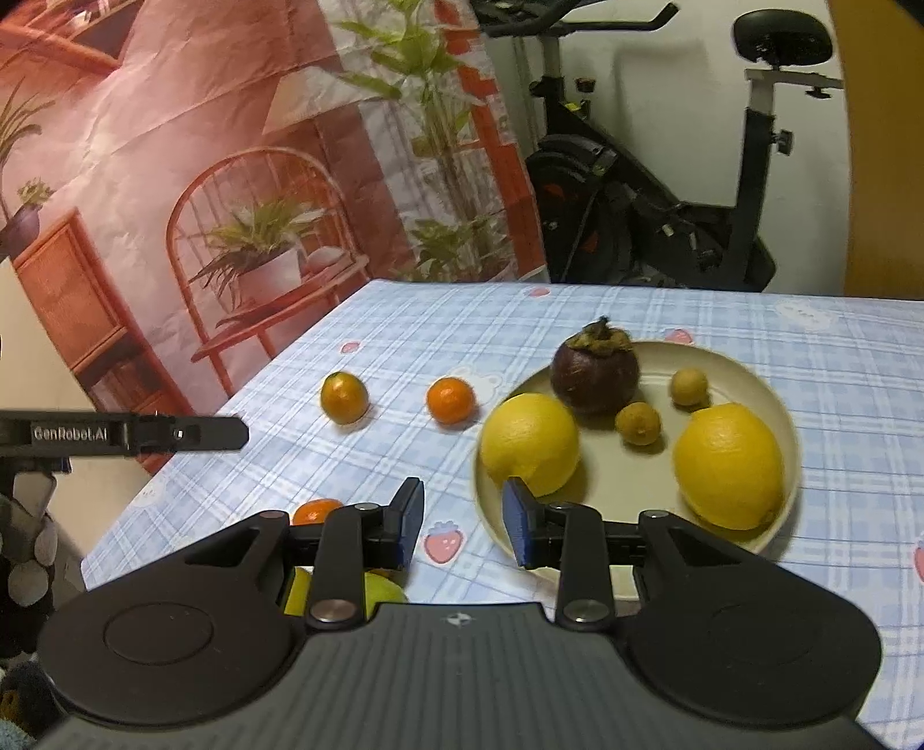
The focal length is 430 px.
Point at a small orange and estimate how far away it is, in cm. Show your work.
Pixel: (449, 400)
Edges: (426, 400), (475, 400)
Size in the image = 475 - 426 = 49 px
Real size ~ 3.6 cm
Distance from the camera = focal length * real size / size in the image = 430 * 3.6 / 49 = 31.6 cm
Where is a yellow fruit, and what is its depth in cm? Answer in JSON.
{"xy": [382, 589], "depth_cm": 18.9}
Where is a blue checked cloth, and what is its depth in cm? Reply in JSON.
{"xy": [636, 312], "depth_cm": 37.6}
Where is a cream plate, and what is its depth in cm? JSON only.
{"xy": [774, 398], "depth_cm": 20.8}
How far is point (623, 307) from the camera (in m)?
0.39
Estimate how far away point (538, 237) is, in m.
1.17
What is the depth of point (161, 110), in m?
0.57
